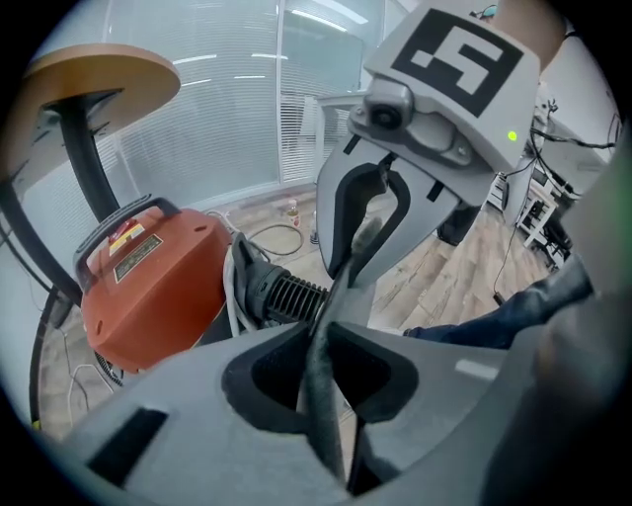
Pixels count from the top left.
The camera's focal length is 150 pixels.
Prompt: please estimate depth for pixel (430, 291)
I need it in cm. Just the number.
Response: 59

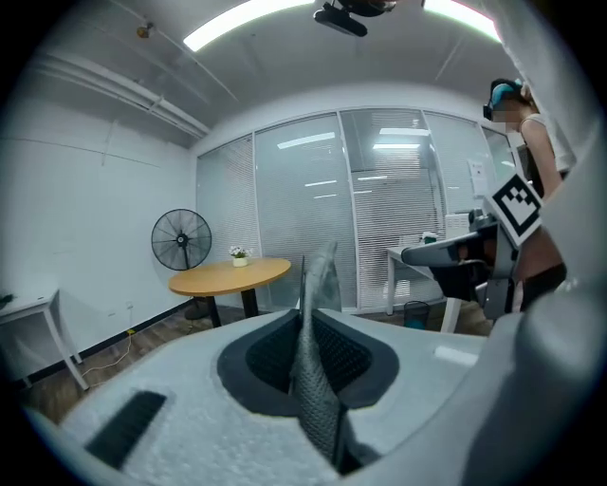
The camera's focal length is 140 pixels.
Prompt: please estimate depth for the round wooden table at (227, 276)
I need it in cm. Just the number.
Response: 89

